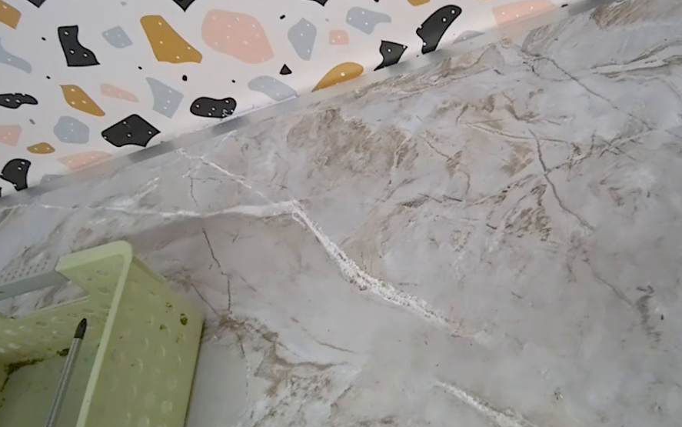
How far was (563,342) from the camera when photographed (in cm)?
28.6

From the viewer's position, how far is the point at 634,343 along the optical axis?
26.5cm

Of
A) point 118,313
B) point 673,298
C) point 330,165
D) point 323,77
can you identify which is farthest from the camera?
point 323,77

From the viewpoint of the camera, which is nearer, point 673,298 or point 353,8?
point 673,298

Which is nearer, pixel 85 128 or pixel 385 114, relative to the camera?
pixel 385 114

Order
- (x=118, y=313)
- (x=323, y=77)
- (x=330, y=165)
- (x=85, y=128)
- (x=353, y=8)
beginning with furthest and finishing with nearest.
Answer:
1. (x=85, y=128)
2. (x=323, y=77)
3. (x=353, y=8)
4. (x=330, y=165)
5. (x=118, y=313)

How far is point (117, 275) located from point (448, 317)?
230 mm

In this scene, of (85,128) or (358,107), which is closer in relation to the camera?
(358,107)

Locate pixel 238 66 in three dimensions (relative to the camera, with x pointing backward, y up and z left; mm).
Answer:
(-554, 134, 93)

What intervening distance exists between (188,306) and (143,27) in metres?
0.26

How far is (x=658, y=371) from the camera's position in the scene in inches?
9.88

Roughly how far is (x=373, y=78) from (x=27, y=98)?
34.4 cm

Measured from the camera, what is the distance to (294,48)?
531 mm

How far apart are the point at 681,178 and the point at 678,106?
0.06 m

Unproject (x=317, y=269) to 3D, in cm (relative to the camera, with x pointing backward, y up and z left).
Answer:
(-40.8, -4.0, 1.4)

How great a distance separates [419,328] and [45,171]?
0.52 metres

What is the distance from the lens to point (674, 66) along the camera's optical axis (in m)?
0.35

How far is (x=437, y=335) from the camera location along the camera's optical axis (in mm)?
330

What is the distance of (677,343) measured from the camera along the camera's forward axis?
25.3 centimetres

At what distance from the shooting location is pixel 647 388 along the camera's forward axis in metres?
0.25

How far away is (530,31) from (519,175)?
14.9 cm

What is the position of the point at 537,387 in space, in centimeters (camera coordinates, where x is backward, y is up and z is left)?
(-28.1, -9.5, -11.4)

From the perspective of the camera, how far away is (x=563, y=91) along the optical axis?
1.266 ft
